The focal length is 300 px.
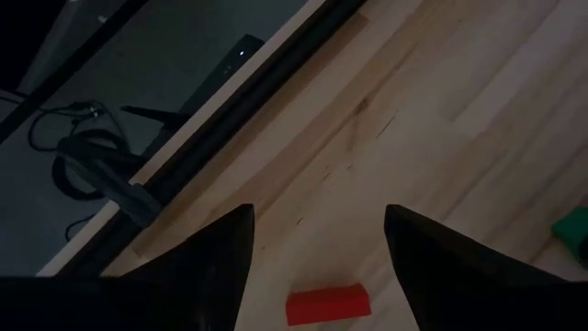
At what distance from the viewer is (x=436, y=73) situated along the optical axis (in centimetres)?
26.2

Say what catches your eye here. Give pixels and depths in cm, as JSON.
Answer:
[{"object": "red block", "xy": [326, 303], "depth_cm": 21.5}]

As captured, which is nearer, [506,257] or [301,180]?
[506,257]

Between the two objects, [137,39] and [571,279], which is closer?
[571,279]

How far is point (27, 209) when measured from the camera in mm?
1146

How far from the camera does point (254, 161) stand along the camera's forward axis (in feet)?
0.863

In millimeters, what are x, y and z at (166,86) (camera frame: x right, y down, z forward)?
(-506, -318, 1157)

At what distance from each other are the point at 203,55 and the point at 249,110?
3.402 feet

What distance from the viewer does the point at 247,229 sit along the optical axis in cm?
9.3

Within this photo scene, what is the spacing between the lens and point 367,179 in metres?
0.253

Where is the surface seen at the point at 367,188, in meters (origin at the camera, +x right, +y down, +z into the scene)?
(0.060, 0.017, 0.252)

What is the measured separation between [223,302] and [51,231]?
1.409m

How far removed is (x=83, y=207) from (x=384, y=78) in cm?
125.9

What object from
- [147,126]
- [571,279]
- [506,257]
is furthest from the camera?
[147,126]

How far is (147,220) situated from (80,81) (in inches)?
50.25

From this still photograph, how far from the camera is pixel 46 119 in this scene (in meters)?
1.184

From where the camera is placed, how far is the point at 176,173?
251 mm

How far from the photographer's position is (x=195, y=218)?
260mm
